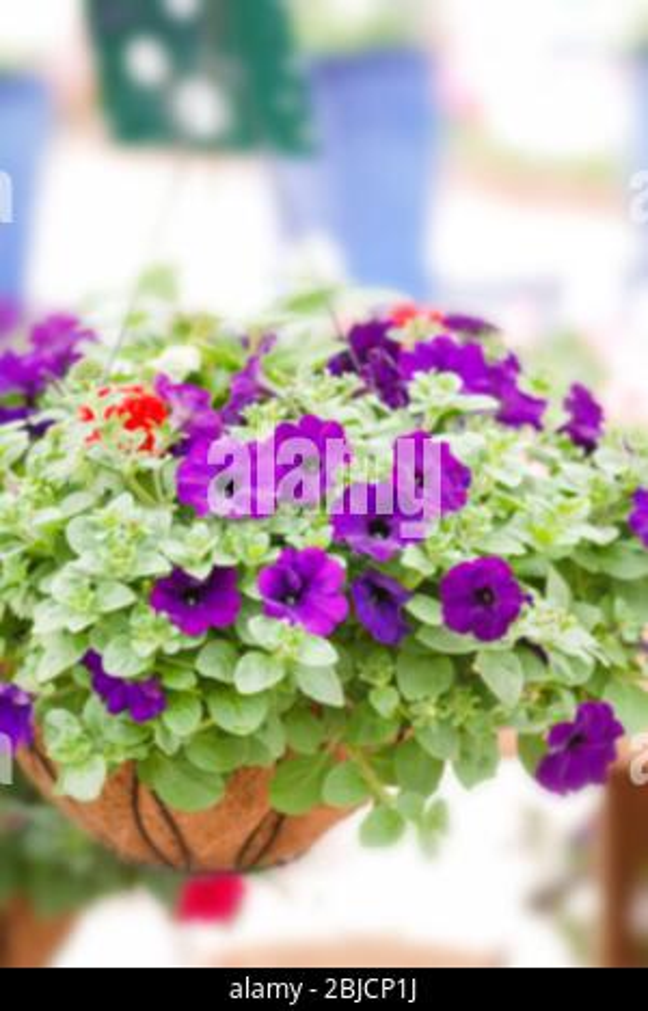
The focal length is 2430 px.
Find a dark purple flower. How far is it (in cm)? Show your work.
Pixel: (230, 478)
Endpoints: (178, 476), (275, 482)
Apparent span = √((275 - 178)² + (482 - 476)²) = 97 px
Real span ≈ 6.8 cm
Depth = focal length × real span / apparent span = 2430 × 6.8 / 97 = 170.4 cm
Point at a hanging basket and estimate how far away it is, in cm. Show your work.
Pixel: (189, 832)
Endpoints: (24, 772), (348, 815)
Apparent span = √((348 - 24)² + (815 - 772)²) = 327 px
Real span ≈ 24.4 cm
Depth = focal length × real span / apparent span = 2430 × 24.4 / 327 = 181.3 cm
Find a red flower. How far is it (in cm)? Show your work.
Pixel: (132, 413)
Endpoints: (81, 409), (165, 418)
Apparent span = √((165 - 81)² + (418 - 409)²) = 84 px
Real span ≈ 6.1 cm
Depth = focal length × real span / apparent span = 2430 × 6.1 / 84 = 176.5 cm
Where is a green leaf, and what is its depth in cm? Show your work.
Pixel: (182, 783)
Endpoints: (139, 765), (221, 798)
Apparent span = √((221 - 139)² + (798 - 765)²) = 88 px
Real span ≈ 6.2 cm
Depth = focal length × real span / apparent span = 2430 × 6.2 / 88 = 171.2 cm
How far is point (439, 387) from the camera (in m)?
1.784
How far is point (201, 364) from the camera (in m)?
1.895
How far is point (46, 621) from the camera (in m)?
1.665
